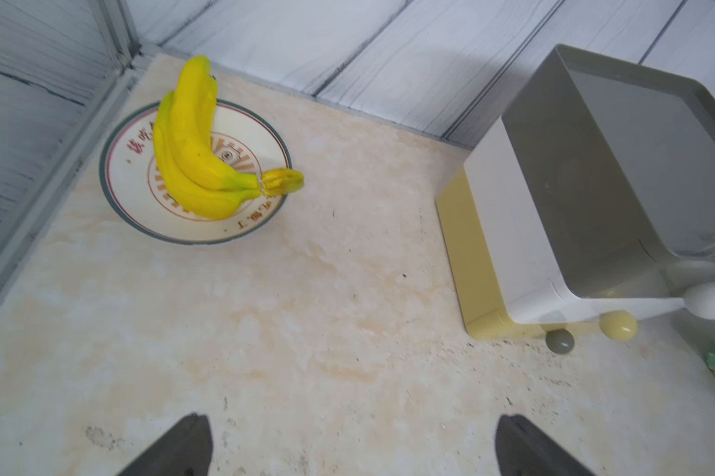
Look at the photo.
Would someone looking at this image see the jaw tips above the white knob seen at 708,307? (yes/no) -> No.
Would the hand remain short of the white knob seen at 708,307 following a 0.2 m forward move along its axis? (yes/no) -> No
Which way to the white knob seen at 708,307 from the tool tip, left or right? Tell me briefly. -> Going by the photo, right.
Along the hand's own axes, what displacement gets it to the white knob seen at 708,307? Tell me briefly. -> It's 0.280 m right, 0.058 m down and 0.129 m forward.
